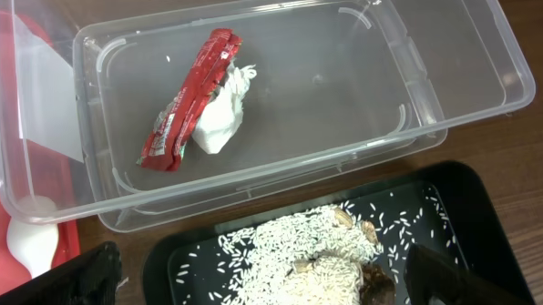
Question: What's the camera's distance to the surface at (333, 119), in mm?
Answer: 277 mm

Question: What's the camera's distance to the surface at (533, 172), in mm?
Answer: 297 mm

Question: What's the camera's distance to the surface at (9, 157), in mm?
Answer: 136 mm

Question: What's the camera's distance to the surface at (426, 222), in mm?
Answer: 264 mm

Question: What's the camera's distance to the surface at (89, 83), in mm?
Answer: 244 mm

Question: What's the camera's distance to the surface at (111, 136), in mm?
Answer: 240 mm

